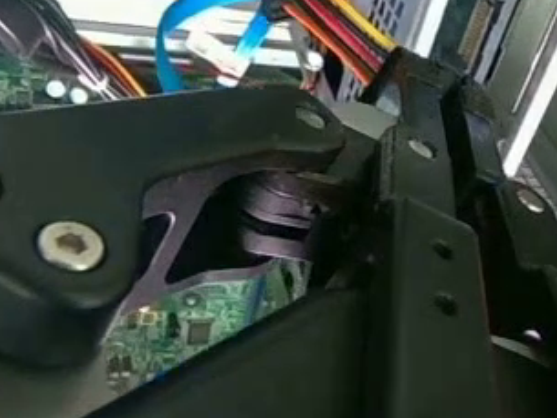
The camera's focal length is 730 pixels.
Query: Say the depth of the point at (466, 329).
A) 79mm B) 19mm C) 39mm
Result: A
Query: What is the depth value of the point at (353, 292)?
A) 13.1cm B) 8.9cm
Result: B
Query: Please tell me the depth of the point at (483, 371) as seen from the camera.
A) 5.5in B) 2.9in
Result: B
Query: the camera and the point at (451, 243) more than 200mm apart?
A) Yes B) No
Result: B
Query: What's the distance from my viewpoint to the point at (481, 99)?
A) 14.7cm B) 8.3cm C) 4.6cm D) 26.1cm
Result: A
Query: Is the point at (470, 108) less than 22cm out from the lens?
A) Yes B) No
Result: A
